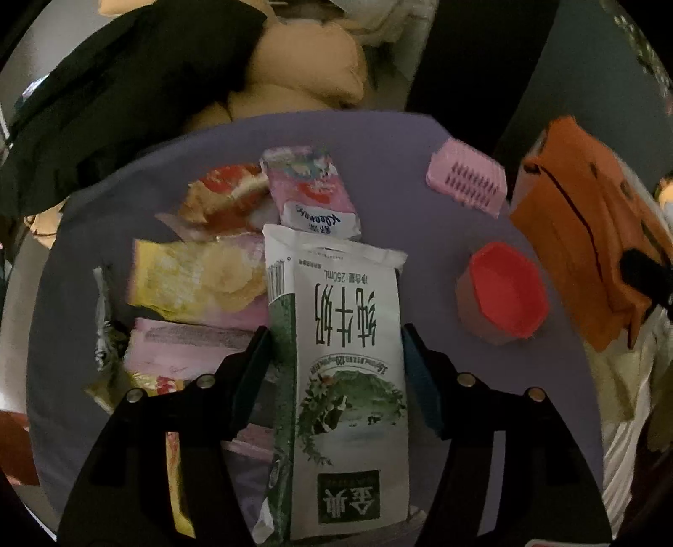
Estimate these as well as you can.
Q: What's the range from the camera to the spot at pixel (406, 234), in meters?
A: Looks like 0.195 meters.
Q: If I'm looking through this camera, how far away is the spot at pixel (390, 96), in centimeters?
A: 170.5 centimeters from the camera.
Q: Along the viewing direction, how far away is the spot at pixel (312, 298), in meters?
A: 0.113 meters from the camera.
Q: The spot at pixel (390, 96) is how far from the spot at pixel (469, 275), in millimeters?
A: Approximately 2122 millimeters.
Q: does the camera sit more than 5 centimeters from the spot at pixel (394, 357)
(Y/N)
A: Y
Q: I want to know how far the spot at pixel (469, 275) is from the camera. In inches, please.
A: I'd estimate 5.7 inches.
